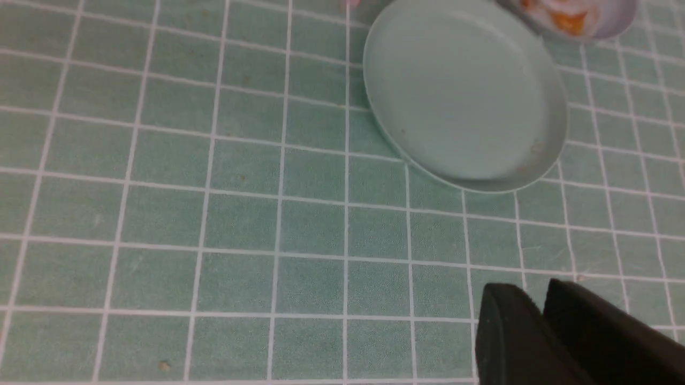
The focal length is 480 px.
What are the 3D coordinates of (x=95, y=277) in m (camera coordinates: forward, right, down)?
(0.287, -0.148, 0.047)

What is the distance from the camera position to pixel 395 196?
0.369 meters

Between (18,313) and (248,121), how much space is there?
184 mm

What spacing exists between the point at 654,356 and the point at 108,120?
12.84 inches

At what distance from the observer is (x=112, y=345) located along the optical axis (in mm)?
278

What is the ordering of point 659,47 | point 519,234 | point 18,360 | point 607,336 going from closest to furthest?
point 607,336 → point 18,360 → point 519,234 → point 659,47

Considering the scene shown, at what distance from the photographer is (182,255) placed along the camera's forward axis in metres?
0.307

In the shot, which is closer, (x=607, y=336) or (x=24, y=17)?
(x=607, y=336)

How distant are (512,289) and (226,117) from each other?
10.98 inches

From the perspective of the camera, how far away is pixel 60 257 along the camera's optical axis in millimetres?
285

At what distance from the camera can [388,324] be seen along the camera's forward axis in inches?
13.14

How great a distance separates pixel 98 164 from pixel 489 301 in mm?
281

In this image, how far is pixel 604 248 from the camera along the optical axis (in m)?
0.418

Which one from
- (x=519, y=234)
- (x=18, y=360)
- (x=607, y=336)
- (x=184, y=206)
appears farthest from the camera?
(x=519, y=234)

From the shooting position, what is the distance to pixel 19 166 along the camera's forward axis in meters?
0.294

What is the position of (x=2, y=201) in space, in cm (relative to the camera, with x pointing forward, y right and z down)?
(28.5, -20.2, 0.2)

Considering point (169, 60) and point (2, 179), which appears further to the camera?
point (169, 60)

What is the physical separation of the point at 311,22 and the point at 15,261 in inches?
10.65

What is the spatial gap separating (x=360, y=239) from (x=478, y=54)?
0.217 meters

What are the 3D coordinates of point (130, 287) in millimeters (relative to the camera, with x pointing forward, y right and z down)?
(291, -129, 53)

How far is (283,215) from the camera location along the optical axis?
0.337 metres

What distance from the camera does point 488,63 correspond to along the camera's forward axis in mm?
443

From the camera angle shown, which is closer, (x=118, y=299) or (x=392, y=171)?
(x=118, y=299)
